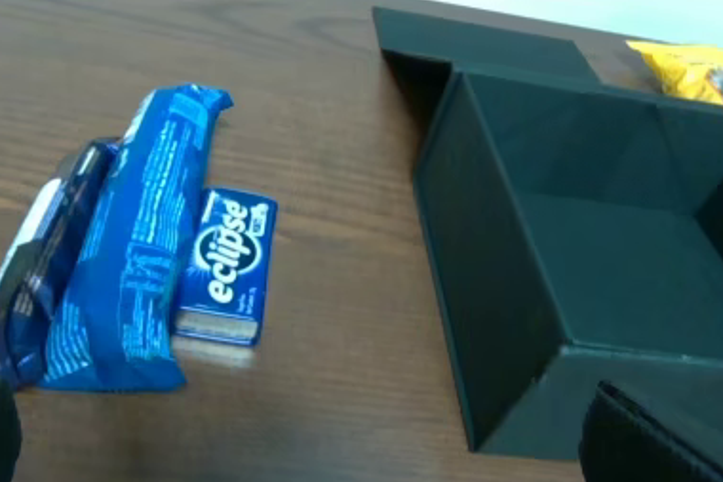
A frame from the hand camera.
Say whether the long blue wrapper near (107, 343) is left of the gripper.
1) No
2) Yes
2)
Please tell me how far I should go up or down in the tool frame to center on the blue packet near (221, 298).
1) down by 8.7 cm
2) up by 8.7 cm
1)
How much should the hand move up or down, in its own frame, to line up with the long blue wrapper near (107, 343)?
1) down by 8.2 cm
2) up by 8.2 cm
1)
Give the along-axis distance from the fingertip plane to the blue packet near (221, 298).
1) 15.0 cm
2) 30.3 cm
1)
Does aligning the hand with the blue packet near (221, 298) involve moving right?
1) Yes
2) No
2)
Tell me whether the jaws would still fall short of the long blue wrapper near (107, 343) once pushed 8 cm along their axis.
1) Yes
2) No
1)
